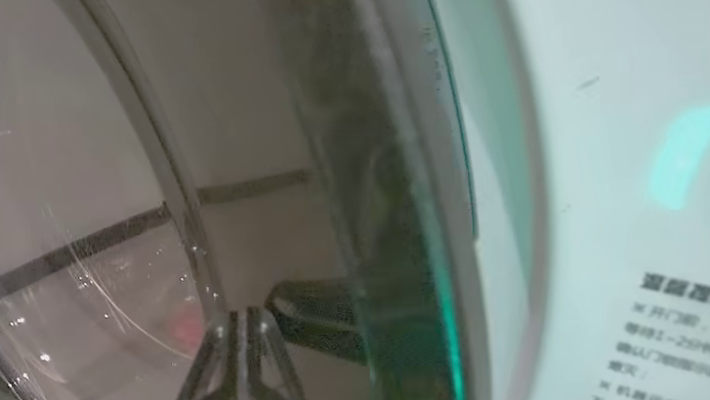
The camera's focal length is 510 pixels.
Prompt: Depth reading at the spot at (529,36)?
Response: 13.2 cm

Prompt: Looking at this photo, is the spot at (585,274) farther from the camera than the spot at (666,18)?
Response: yes

Prompt: How far does the camera sit from the spot at (686,54)?
Response: 12.4 cm

Prompt: From the camera, how far is the spot at (603,138)?
Response: 13.5 cm

